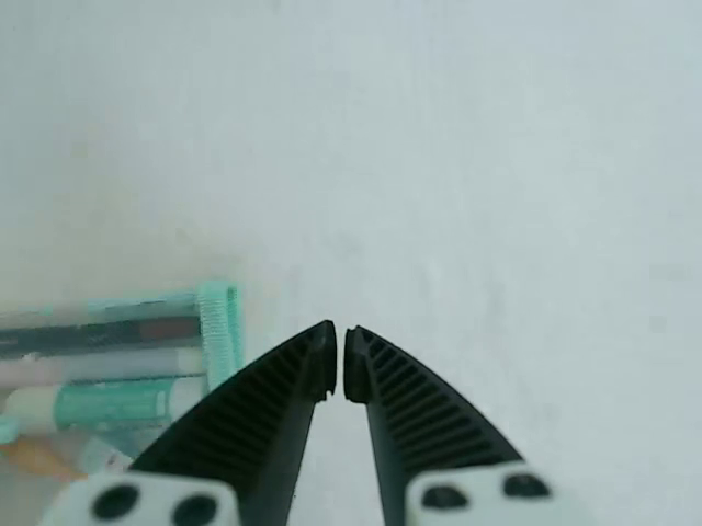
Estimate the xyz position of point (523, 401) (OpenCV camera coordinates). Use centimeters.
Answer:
(7.1, 6.0, 21.6)

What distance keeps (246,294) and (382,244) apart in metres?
0.065

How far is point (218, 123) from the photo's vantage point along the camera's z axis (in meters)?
0.227

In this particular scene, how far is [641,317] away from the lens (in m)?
0.220

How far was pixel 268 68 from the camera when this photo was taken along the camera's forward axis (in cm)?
22.9

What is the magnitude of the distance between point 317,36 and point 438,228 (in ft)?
0.347

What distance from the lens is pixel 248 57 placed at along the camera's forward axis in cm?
23.0

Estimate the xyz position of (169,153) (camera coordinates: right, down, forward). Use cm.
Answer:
(-8.7, -5.0, 22.6)

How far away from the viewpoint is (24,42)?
0.230 m

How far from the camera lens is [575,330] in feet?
0.717

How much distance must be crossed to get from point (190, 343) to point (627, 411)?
192mm

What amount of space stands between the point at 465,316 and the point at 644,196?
0.319 feet

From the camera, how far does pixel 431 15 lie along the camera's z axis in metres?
0.231

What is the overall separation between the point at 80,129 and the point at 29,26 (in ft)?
0.191

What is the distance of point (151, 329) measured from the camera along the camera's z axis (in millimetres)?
211

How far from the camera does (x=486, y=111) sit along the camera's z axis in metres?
0.226

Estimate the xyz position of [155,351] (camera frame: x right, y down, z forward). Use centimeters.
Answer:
(-8.7, 3.7, 21.0)

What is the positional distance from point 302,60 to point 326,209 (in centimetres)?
7.1
